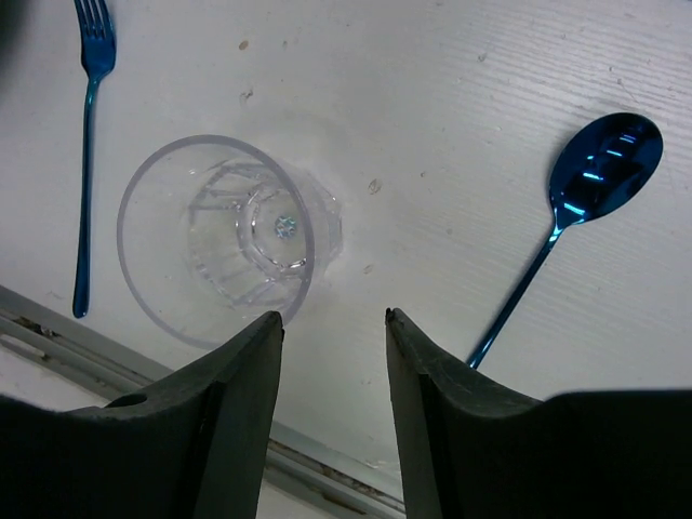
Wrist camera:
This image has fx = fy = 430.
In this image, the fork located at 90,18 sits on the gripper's left.
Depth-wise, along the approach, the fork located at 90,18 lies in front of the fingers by 19.0 centimetres.
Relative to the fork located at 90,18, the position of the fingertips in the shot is lower.
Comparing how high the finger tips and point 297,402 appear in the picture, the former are higher.
